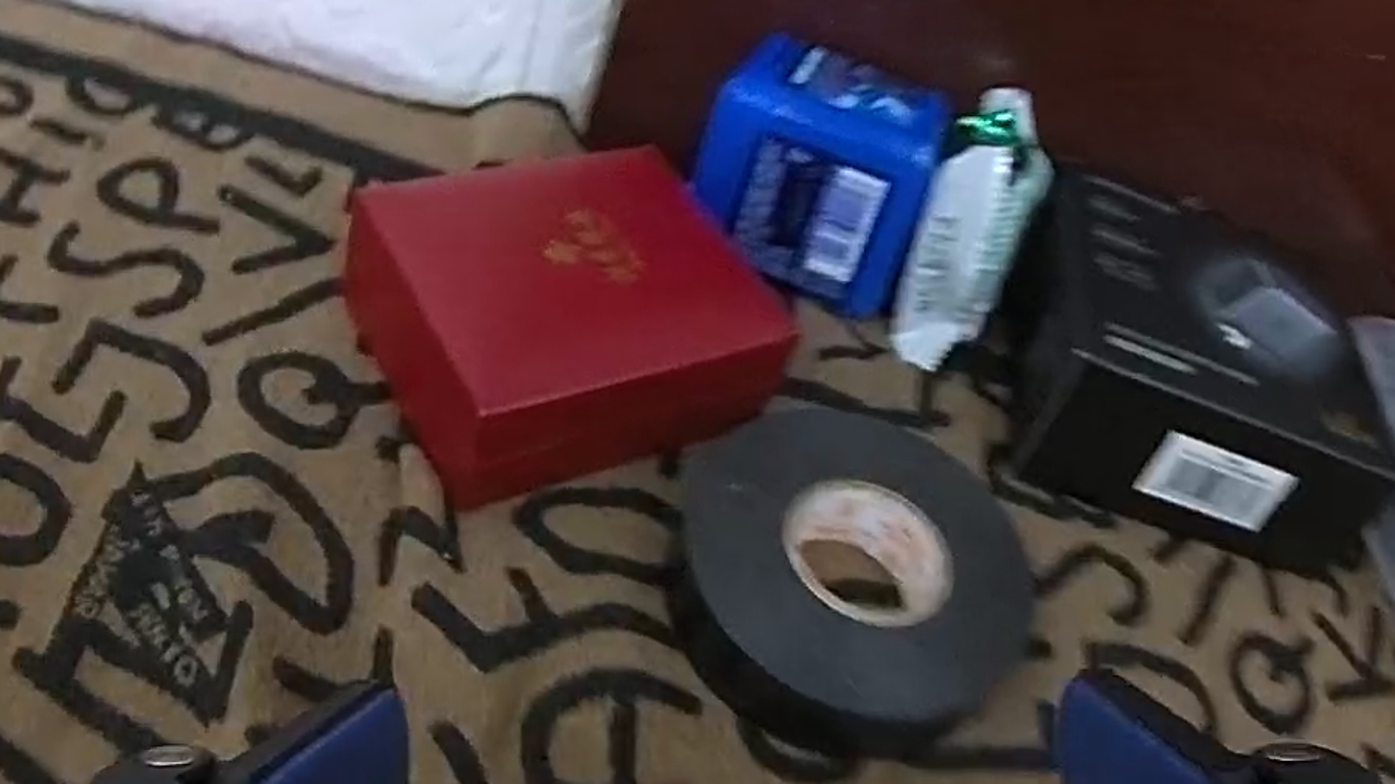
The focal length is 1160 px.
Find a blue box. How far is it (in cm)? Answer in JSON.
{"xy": [815, 154], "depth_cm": 28.9}
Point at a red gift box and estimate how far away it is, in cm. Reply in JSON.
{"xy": [556, 322], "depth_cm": 23.6}
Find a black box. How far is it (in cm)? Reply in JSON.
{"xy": [1195, 392], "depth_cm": 26.5}
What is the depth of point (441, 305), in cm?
23.0
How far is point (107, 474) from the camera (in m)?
0.215
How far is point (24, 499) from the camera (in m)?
0.205
